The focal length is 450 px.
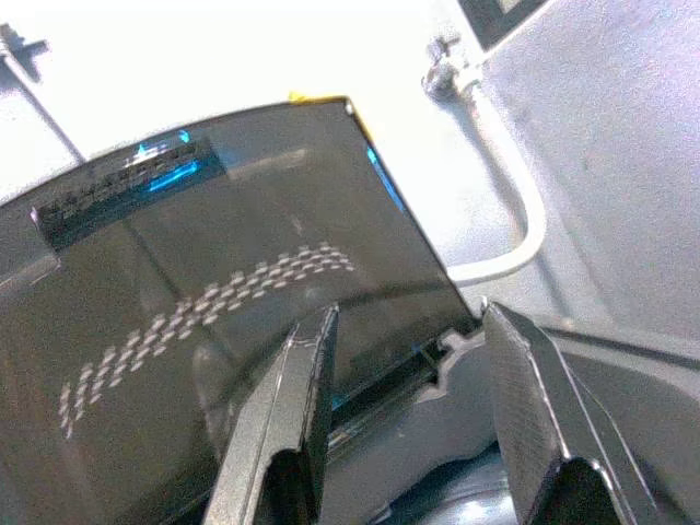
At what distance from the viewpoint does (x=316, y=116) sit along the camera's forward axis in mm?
424

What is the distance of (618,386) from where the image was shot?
276mm

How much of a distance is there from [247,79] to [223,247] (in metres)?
0.33

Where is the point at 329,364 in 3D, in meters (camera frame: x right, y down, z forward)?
(-0.005, 0.021, 0.091)

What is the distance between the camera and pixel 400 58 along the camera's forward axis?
678 mm

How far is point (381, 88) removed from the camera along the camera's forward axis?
0.66 meters

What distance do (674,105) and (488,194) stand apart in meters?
0.25

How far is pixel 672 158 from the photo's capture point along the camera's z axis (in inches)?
21.95

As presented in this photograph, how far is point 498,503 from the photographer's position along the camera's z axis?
0.41 metres

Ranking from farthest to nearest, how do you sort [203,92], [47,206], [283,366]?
[203,92]
[47,206]
[283,366]

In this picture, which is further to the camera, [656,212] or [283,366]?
[656,212]

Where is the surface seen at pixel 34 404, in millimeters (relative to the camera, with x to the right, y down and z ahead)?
(-242, 110, 335)

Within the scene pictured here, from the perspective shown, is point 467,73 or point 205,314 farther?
point 467,73

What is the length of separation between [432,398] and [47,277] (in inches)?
12.98

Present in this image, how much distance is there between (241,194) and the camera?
39.5 centimetres

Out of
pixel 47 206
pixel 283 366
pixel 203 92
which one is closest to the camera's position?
pixel 283 366

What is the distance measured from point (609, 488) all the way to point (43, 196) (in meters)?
0.41

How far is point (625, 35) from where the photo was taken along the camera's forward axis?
1.787ft

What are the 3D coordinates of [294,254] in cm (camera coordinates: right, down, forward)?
(-5.3, -0.5, 40.5)

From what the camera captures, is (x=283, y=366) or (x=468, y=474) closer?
(x=283, y=366)

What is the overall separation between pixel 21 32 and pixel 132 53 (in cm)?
11.9

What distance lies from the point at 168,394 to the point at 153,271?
4.03 inches

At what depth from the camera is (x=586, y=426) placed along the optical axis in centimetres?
7.0
